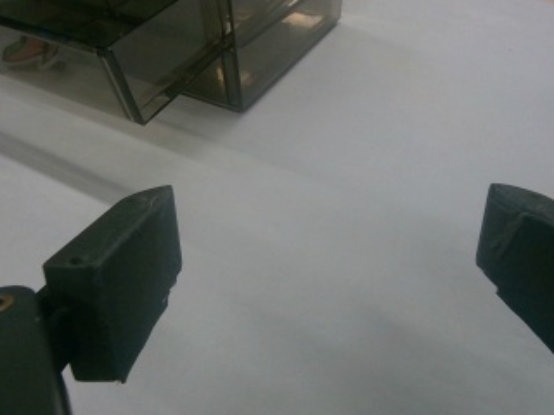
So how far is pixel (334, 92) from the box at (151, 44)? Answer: I'd say 11.1 centimeters.
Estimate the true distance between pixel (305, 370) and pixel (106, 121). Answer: Estimated: 16.3 centimeters.
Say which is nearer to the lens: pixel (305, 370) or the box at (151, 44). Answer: pixel (305, 370)
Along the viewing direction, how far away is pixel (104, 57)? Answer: It's 12.4 centimeters away.
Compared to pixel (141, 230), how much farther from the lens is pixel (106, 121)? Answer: 12.6 centimeters, approximately.
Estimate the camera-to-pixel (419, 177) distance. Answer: It's roughly 17.1 centimeters from the lens.
